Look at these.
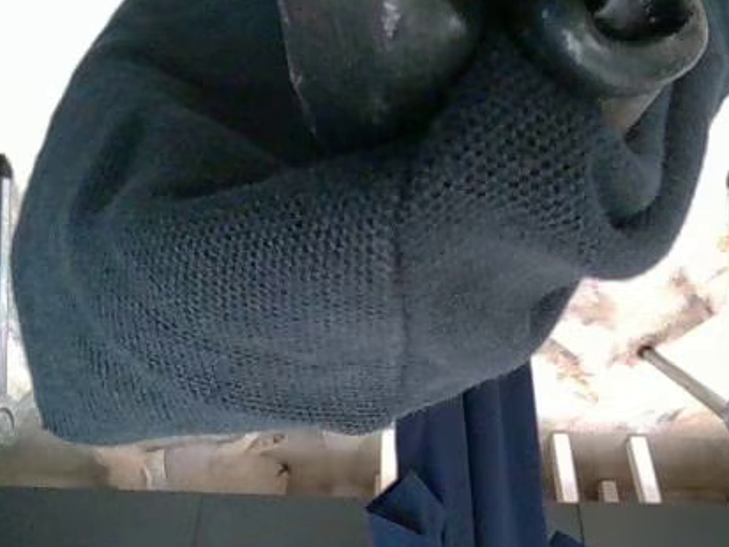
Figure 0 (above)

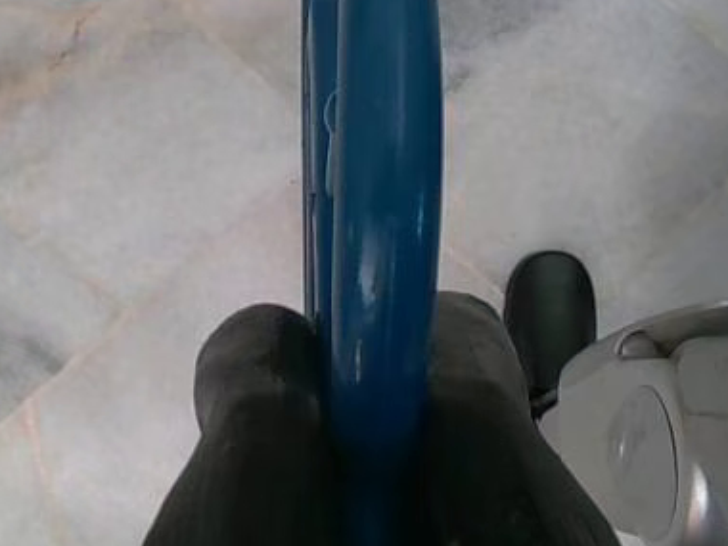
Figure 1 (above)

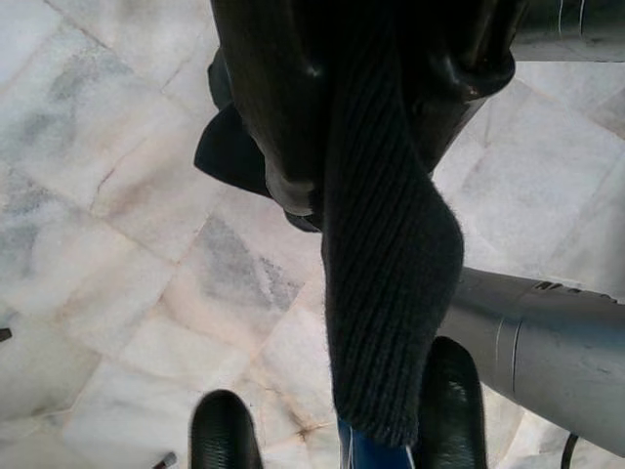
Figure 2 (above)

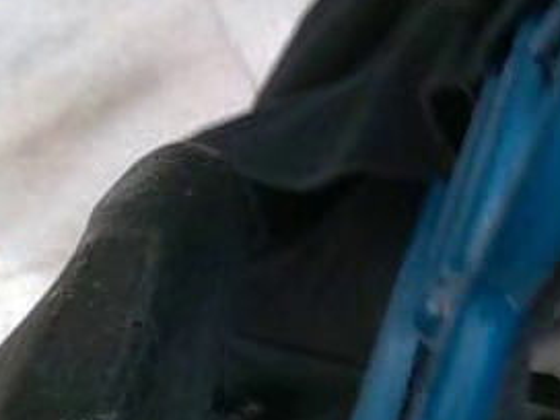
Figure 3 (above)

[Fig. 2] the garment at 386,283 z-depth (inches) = 2.2
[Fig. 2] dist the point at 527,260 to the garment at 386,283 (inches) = 36.8
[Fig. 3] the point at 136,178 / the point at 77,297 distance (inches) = 1.0
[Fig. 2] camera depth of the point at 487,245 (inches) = 33.1
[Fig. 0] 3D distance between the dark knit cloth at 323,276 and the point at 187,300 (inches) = 0.7
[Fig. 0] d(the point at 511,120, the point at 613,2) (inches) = 0.5
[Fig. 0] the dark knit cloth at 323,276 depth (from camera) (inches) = 2.7
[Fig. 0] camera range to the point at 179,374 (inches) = 3.5
